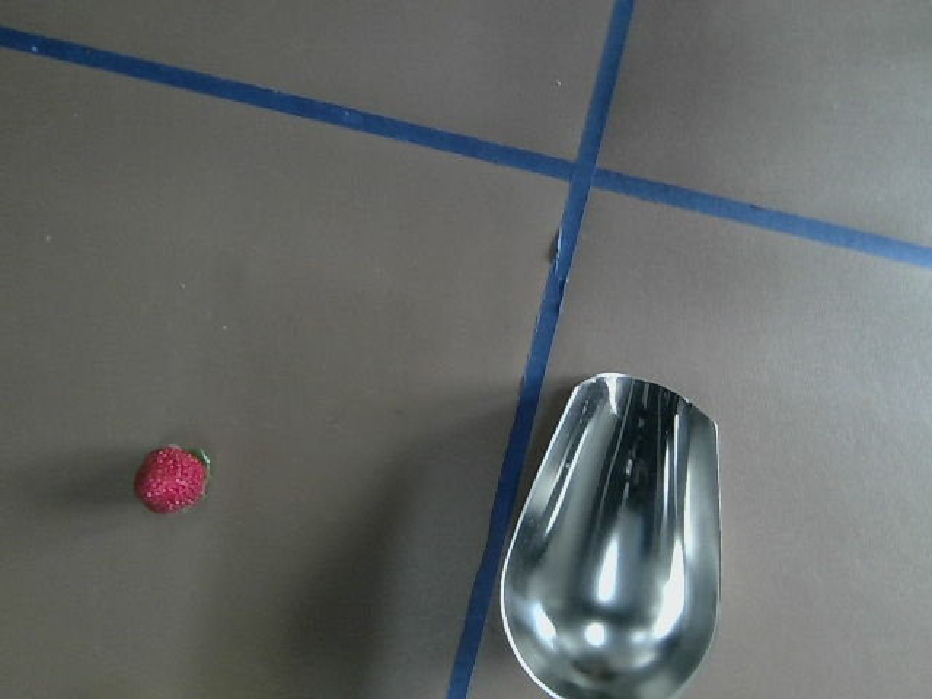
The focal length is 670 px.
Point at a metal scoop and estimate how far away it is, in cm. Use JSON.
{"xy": [609, 578], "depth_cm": 31.4}
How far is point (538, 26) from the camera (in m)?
0.34
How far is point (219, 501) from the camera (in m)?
0.34
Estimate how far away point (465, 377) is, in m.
0.34
